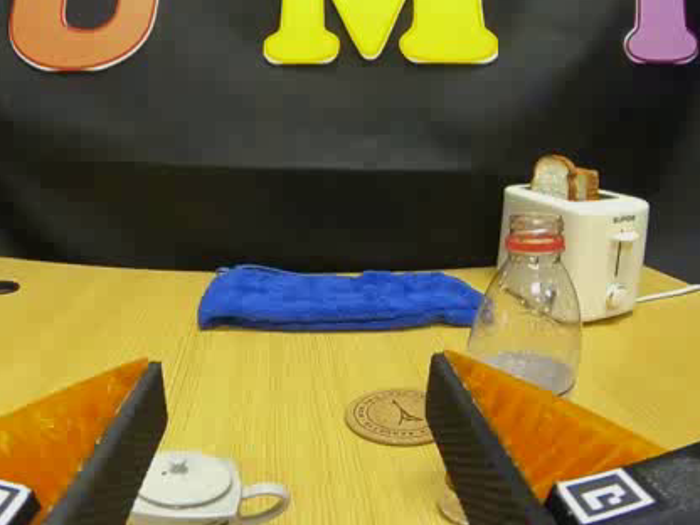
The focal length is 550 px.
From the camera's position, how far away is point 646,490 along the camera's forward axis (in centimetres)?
7.7

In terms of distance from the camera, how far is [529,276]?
235mm

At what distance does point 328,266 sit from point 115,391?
0.647m

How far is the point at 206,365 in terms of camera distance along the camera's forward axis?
485 millimetres

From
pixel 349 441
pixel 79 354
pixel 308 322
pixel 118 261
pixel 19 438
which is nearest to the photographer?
pixel 19 438

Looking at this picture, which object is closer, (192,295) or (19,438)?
(19,438)

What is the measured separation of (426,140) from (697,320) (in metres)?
0.453

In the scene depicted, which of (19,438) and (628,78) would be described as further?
(628,78)

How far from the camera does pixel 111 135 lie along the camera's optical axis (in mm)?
698

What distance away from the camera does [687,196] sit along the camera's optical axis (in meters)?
0.720

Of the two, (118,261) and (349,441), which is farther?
(118,261)

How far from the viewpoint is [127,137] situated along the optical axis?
2.297ft

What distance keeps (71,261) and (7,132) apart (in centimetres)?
25.1

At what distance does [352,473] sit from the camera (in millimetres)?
339

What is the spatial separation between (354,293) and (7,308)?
0.411 meters

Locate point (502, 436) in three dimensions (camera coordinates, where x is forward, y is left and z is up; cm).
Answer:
(11.4, -3.4, -4.6)

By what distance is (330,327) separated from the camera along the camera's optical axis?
0.586 metres

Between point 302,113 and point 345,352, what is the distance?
15.06 inches

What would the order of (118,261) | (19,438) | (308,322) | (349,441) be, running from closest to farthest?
(19,438) < (349,441) < (308,322) < (118,261)

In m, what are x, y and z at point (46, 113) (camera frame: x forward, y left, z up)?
(0.682, 0.455, 0.234)

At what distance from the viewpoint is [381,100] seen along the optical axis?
0.708 metres

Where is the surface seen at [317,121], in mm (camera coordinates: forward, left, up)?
(712, 44, 218)

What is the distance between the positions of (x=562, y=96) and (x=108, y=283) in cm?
69.2
